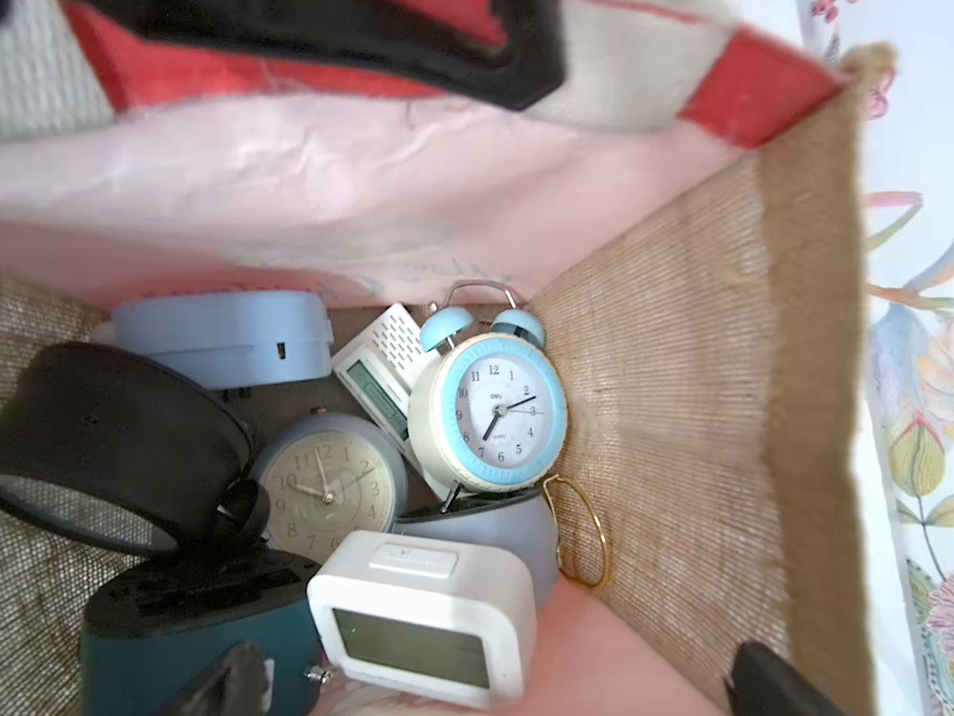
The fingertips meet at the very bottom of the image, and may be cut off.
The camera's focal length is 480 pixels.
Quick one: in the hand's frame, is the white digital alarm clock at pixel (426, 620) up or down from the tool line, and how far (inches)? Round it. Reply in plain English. The gripper's vertical error to the white digital alarm clock at pixel (426, 620), expressed in its own frame, is 2 in down.
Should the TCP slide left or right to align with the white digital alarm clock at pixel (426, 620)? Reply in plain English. To line up with the white digital alarm clock at pixel (426, 620), the gripper must shift left.
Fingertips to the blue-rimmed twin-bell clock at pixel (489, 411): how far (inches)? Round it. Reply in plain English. Straight-line range from the fingertips to the blue-rimmed twin-bell clock at pixel (489, 411): 7 in.
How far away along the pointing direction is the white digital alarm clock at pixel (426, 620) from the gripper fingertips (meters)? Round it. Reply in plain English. Along where the gripper points, the separation between its tips and the white digital alarm clock at pixel (426, 620) is 0.05 m.
